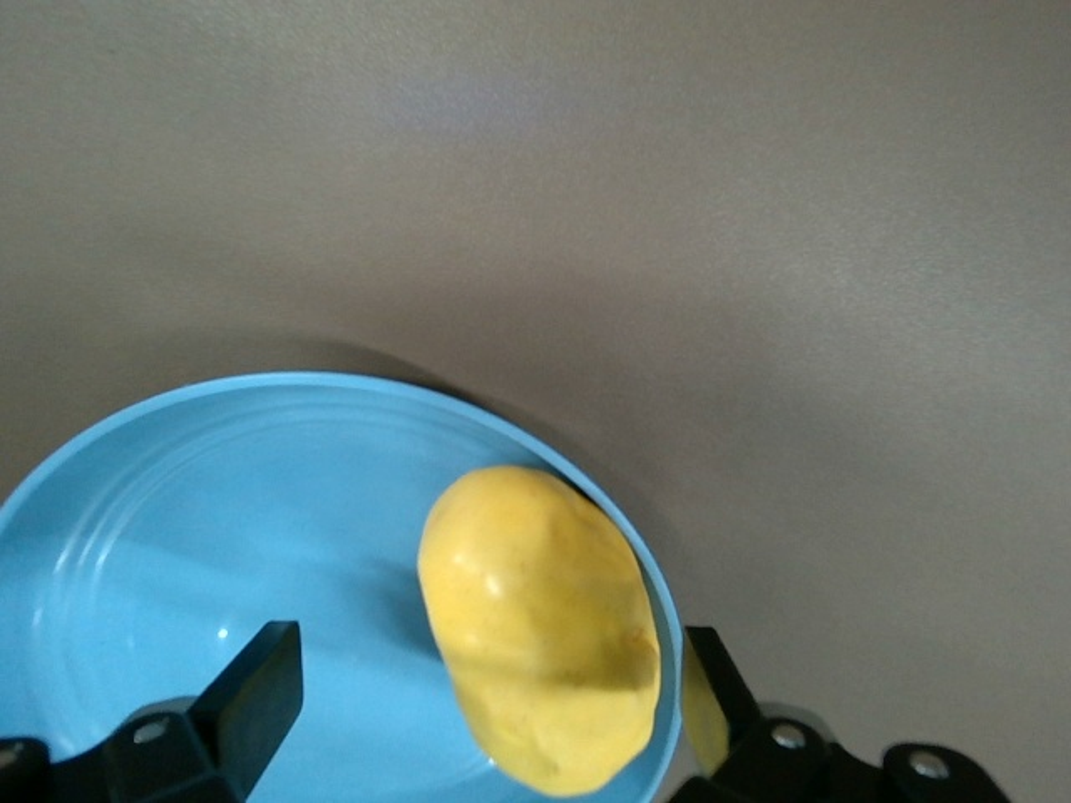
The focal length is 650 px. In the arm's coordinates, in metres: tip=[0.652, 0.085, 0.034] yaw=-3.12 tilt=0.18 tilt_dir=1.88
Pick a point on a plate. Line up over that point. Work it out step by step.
Plate: pixel (236, 502)
Where the gripper would land: (497, 639)
Offset right in the picture ≈ -0.074 m
Offset up in the picture ≈ 0.025 m
Picture right, in the arm's axes = (cos(yaw), sin(yaw)) = (cos(-3.12), sin(-3.12)) = (-1.000, -0.022)
Picture up, in the arm's axes = (-sin(yaw), cos(yaw)) = (0.022, -1.000)
Move = offset right × picture right + offset up × picture up = -0.074 × (-1.000, -0.022) + 0.025 × (0.022, -1.000) = (0.075, -0.023) m
New position = tip + move = (0.652, 0.085) + (0.075, -0.023) = (0.727, 0.062) m
Distance to move = √(0.075² + (-0.023)²) = 0.078 m
Lined up before moving (within 0.02 m)? 0.078 ≥ 0.02, so no
